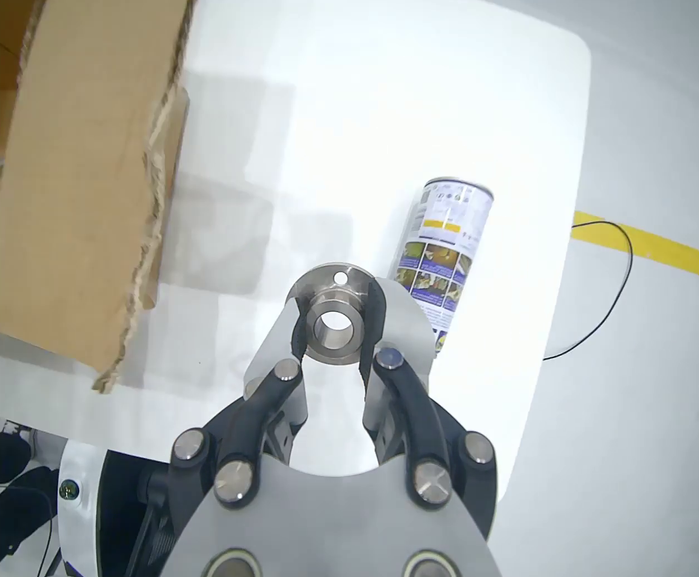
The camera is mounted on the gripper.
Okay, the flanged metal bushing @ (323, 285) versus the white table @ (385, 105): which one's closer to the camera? The flanged metal bushing.
